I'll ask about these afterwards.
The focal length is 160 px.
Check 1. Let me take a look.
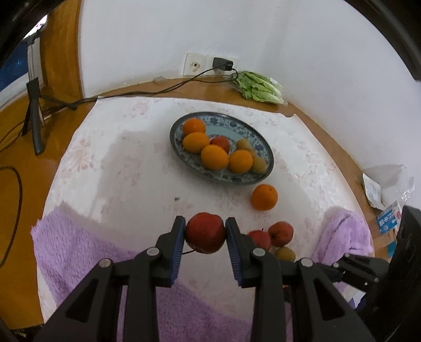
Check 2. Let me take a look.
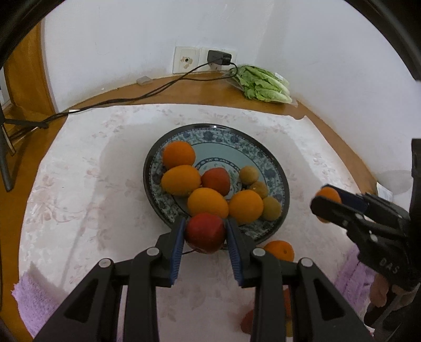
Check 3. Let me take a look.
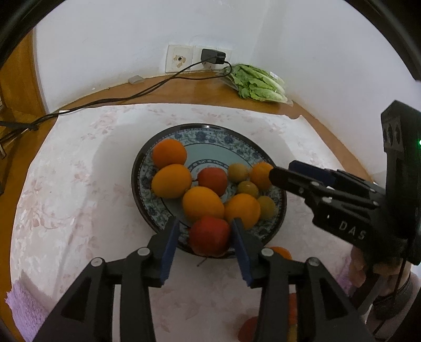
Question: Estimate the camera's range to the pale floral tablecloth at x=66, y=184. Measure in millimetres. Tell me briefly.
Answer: Close to 138 mm.

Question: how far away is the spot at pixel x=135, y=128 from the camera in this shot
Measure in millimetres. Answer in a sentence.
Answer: It's 219 mm away.

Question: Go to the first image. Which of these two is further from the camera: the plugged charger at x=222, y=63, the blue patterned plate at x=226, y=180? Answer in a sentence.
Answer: I'd go with the plugged charger.

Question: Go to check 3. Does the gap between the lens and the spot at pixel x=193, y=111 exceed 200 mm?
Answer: Yes

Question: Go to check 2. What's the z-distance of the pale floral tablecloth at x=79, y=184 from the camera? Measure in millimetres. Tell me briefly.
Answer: About 152 mm from the camera.

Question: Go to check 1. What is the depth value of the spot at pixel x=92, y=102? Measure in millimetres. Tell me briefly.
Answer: About 295 mm from the camera.

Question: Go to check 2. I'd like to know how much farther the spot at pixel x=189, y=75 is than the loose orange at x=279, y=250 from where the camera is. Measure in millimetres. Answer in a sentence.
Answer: The spot at pixel x=189, y=75 is 287 mm farther back.

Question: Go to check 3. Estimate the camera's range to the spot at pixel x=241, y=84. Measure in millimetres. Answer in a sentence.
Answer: It's roughly 375 mm from the lens.

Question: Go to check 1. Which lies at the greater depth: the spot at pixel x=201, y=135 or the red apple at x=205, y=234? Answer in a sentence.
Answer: The farther one is the spot at pixel x=201, y=135.

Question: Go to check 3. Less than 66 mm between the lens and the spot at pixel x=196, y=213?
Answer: No

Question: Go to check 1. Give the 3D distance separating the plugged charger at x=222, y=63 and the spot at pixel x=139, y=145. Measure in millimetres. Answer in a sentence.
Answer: My estimate is 452 mm.

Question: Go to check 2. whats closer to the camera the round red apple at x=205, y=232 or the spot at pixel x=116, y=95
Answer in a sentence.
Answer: The round red apple at x=205, y=232 is in front.

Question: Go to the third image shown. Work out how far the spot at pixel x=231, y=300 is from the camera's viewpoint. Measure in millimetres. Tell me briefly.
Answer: Somewhere near 114 mm.

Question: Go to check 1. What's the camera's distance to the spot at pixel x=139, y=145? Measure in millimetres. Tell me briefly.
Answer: Depth: 232 mm.

